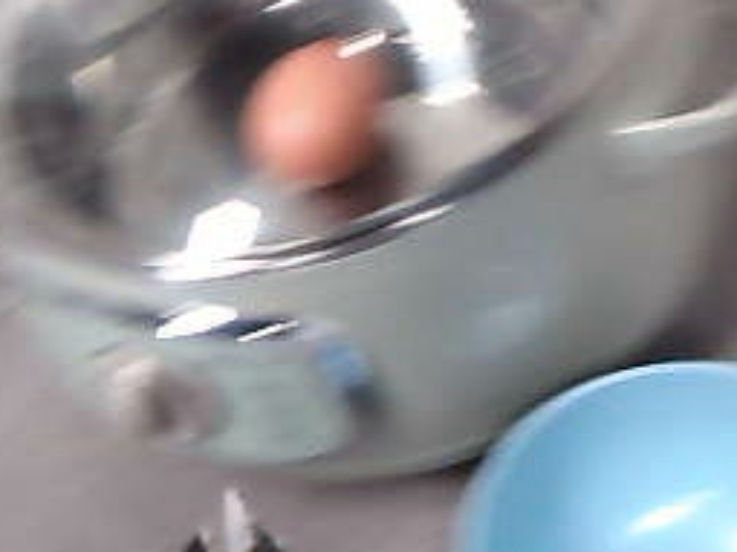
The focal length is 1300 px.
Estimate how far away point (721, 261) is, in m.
0.454
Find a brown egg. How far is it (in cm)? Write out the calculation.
Position in the image: (310, 114)
Endpoints: (302, 187), (321, 41)
Span in pixels = √((321 − 302)² + (187 − 41)²) = 147 px
Physical span ≈ 5.2 cm
Depth = focal length × physical span ÷ span in pixels = 1300 × 5.2 ÷ 147 = 46.0 cm
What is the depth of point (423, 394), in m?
0.380
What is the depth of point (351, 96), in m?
0.438
